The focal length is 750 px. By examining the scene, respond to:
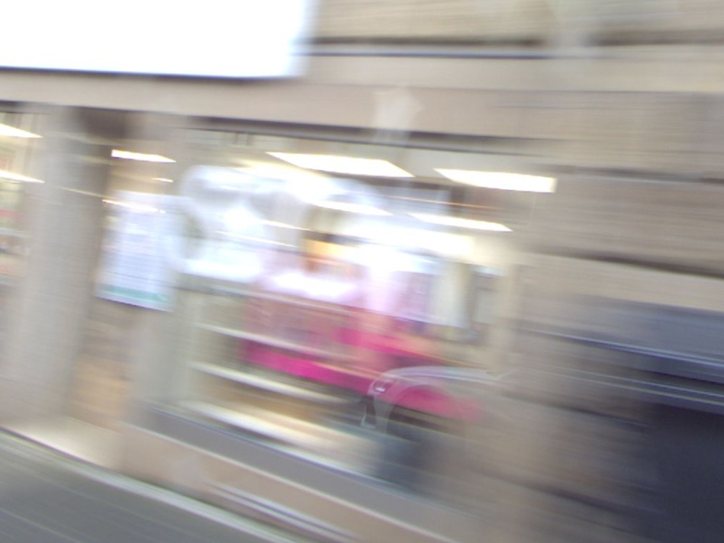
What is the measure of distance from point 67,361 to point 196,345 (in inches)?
49.4

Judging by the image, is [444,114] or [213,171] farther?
[213,171]

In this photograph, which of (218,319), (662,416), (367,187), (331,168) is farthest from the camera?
(367,187)

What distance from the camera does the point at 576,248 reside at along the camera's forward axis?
3.60m

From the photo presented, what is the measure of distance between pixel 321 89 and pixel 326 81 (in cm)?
9

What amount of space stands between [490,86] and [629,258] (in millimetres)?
1100

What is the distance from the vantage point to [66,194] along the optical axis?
5.44m

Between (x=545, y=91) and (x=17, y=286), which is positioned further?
(x=17, y=286)

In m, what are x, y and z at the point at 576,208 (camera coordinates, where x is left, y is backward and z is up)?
(-0.99, -3.58, 0.28)

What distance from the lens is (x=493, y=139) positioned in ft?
12.6

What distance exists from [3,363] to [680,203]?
451cm

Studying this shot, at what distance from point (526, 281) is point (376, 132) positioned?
1143 millimetres

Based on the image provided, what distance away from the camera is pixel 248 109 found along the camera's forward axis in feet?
14.8

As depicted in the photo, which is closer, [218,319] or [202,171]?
[202,171]

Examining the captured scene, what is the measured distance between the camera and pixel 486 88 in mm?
3929

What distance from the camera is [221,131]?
4635 mm

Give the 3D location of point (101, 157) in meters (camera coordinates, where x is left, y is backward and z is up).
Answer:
(2.01, -5.68, 0.85)

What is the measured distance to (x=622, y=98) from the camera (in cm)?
359

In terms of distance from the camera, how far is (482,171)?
194 inches

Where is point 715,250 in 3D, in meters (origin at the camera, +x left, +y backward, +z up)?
(-1.50, -3.35, 0.09)

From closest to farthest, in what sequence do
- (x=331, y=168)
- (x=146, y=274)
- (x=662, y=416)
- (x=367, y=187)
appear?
(x=662, y=416) < (x=146, y=274) < (x=331, y=168) < (x=367, y=187)

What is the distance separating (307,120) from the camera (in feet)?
14.2

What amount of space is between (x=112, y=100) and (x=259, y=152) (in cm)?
121
